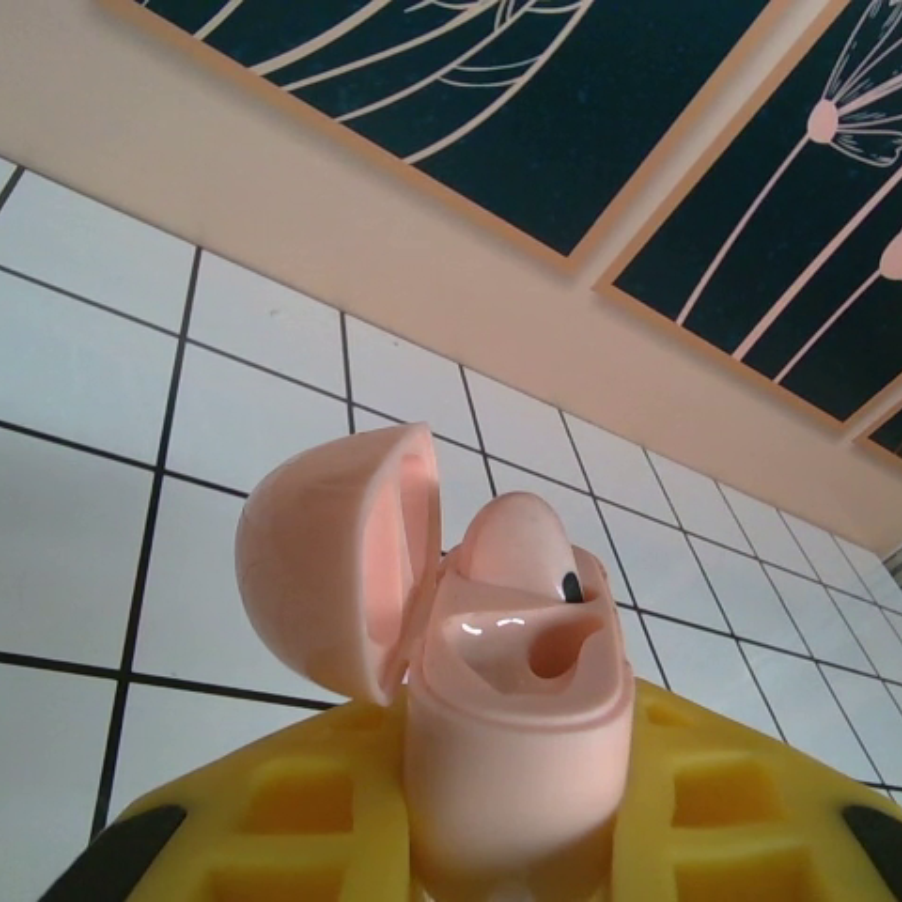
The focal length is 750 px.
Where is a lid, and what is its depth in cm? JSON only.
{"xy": [337, 534], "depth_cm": 7.4}
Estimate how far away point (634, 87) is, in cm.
44.8
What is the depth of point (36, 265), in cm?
36.5
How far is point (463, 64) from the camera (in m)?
0.421
